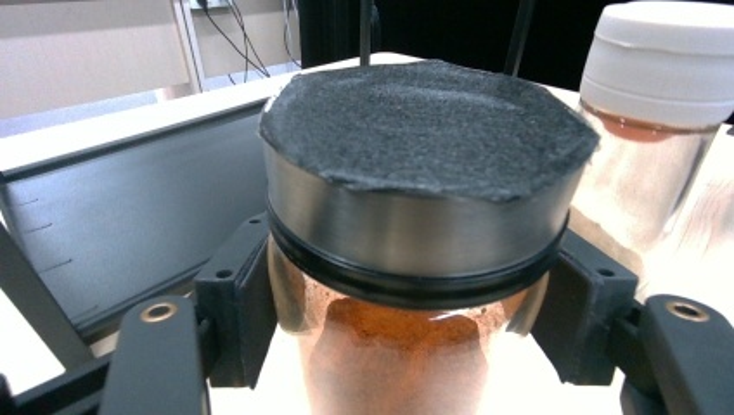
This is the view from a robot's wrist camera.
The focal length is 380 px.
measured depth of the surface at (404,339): 6.5 cm
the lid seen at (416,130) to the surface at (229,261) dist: 4.6 cm
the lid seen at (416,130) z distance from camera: 6.4 cm
